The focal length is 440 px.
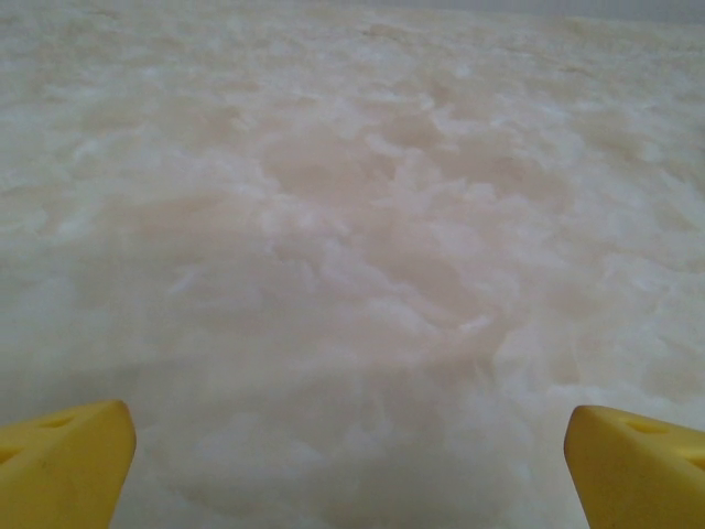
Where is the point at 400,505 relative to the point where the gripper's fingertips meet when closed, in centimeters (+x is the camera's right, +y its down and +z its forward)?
(1.6, 3.7, 3.5)

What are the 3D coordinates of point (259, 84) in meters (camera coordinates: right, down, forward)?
(-0.056, -0.119, 0.280)

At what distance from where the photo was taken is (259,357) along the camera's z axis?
0.511ft

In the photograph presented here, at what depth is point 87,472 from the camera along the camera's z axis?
3.14 inches

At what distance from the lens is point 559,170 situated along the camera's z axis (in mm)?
249

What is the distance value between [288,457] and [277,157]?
154mm

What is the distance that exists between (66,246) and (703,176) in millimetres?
346

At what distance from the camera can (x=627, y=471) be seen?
0.07 metres

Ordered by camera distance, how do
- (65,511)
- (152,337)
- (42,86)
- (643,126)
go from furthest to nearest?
(643,126) > (42,86) > (152,337) > (65,511)

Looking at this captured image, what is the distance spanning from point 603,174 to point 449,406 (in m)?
0.18

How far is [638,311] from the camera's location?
18.6 cm

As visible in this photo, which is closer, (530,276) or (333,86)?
(530,276)

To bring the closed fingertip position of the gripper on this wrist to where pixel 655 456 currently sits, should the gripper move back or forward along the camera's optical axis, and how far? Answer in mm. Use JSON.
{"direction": "back", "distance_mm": 25}

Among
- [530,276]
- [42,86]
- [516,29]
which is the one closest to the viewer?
[530,276]

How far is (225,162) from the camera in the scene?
0.23m

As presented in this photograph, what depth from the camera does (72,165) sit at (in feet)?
0.70

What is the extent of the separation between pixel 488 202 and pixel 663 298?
0.293 feet

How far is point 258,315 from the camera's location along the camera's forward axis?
6.57 inches

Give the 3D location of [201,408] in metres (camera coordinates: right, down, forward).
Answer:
(-0.047, 0.046, 0.142)

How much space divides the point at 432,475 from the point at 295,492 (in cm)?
4.3

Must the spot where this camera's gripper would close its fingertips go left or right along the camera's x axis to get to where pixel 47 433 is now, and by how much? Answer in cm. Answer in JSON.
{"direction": "left", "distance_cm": 5.3}

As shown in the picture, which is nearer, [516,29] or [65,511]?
[65,511]

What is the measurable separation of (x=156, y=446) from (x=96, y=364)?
0.126 ft

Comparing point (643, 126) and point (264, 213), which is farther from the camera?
point (643, 126)

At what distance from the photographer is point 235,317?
165mm

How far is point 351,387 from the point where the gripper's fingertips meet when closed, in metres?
0.06

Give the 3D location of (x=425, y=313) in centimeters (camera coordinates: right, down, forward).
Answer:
(3.2, 1.8, 17.5)
